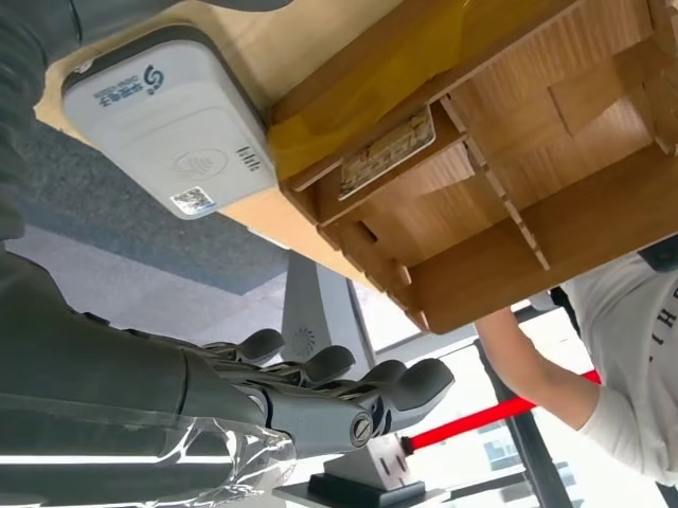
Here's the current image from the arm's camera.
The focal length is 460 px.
How distant is the spot at pixel column 420, row 83 from the spot at pixel column 354, row 342? Use mm.
=> About 1357 millimeters
Quick check: how far is the spot at pixel column 355, row 479 from the spot at pixel column 665, row 224? Use mm.
=> About 1135 millimeters
Of the two, the spot at pixel column 400, row 273 and the spot at pixel column 306, row 186, which one is farther back?
=> The spot at pixel column 400, row 273
